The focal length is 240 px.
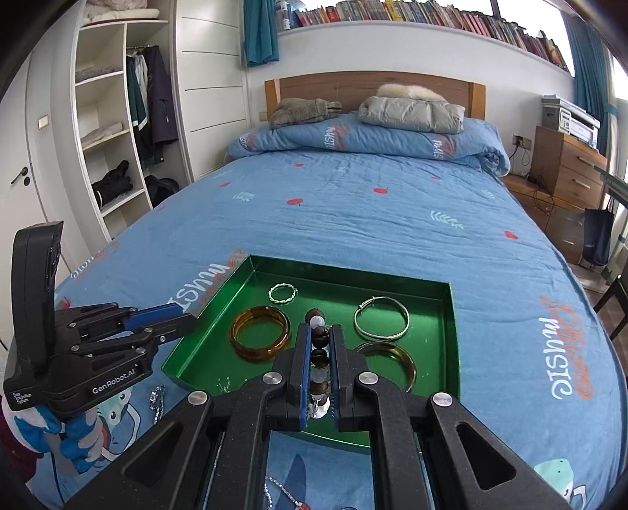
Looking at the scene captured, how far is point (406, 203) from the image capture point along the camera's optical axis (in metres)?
0.594

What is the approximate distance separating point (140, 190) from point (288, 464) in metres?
1.459

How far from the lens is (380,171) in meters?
0.838

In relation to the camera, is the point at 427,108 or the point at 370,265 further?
the point at 427,108

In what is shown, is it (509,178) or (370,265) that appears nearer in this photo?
(370,265)

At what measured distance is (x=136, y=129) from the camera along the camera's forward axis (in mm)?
901

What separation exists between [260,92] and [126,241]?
1.642m

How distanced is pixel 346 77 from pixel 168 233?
1.503m

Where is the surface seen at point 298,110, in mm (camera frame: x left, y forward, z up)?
(119, 1118, 863)

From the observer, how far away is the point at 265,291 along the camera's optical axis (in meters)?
0.345

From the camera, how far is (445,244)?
0.433 meters

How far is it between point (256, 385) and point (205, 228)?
0.548 m

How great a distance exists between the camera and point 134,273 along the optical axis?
1.365 ft

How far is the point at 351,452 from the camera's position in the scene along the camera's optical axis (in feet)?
0.556

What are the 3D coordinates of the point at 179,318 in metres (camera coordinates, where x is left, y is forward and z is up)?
(0.114, 0.170, -0.041)

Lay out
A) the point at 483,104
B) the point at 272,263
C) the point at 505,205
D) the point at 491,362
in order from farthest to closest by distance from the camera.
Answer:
the point at 483,104, the point at 505,205, the point at 272,263, the point at 491,362

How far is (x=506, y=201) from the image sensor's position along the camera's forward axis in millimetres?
660
